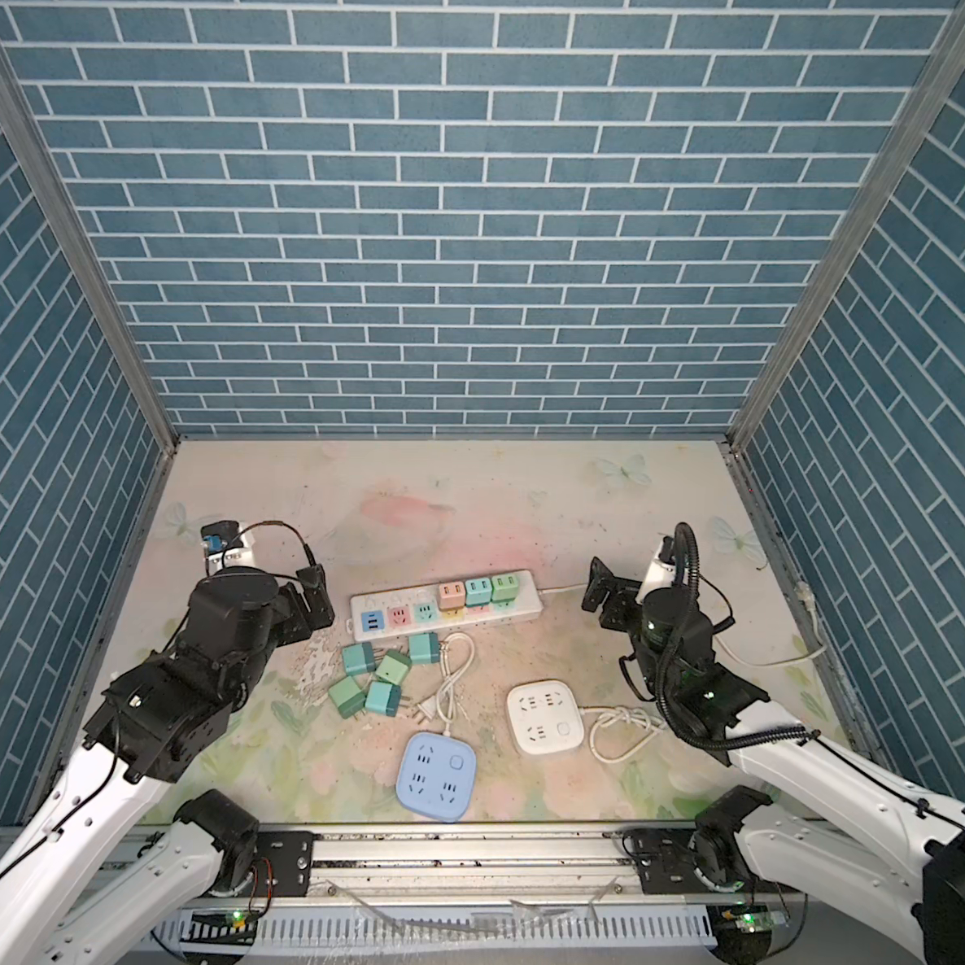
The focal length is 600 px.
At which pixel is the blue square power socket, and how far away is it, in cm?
(438, 771), 80.1 cm
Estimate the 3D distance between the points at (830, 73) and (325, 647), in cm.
105.8
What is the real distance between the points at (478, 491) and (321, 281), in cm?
47.2
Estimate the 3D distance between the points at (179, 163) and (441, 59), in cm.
39.5
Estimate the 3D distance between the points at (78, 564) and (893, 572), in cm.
122.8
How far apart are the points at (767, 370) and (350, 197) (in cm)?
81.5
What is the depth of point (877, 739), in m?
0.901
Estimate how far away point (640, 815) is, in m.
0.800
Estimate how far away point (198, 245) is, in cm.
95.2
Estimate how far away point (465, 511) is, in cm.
113.2
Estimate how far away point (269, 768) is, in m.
0.827
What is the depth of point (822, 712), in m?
0.887
